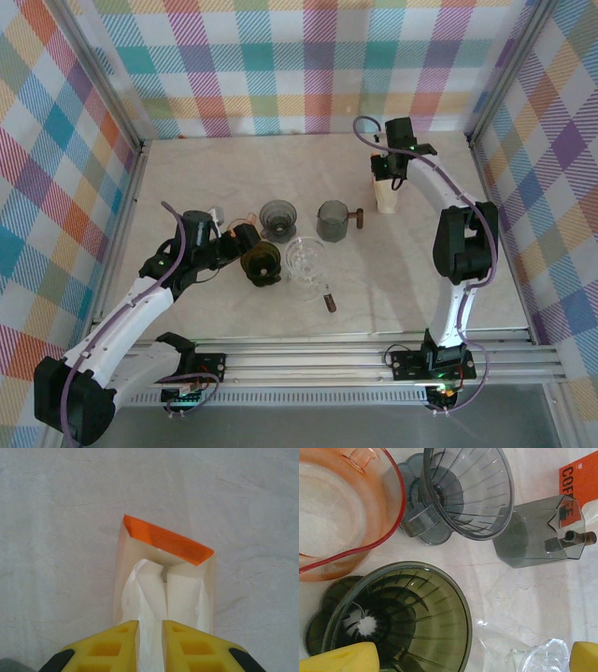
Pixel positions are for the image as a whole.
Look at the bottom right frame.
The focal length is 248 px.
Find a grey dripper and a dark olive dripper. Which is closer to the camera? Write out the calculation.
Grey dripper: at (469, 476), depth ≈ 25.7 cm
Dark olive dripper: at (400, 627), depth ≈ 21.9 cm
Depths: 21.9 < 25.7
Answer: dark olive dripper
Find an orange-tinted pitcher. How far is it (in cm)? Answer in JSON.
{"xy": [331, 492], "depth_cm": 20.7}
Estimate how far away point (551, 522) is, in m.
0.279
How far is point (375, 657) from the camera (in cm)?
9.1
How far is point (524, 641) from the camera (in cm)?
38.0
